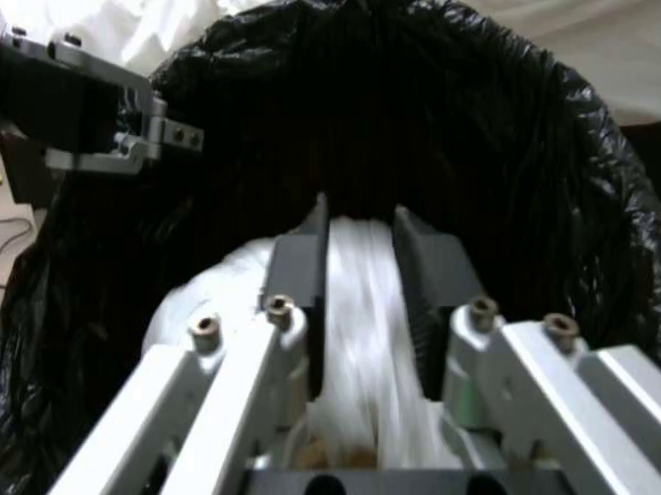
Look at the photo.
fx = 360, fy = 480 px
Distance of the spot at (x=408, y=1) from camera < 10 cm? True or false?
False.
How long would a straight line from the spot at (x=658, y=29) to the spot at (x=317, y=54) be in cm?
54.0 cm.
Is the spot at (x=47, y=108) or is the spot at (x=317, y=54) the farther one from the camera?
The spot at (x=317, y=54).
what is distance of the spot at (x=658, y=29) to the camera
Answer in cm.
46.6 cm.
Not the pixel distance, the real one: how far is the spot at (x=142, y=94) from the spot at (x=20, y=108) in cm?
5.2 cm.
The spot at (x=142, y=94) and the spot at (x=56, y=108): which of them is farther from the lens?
The spot at (x=142, y=94).
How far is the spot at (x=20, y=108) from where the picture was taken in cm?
14.0 cm.
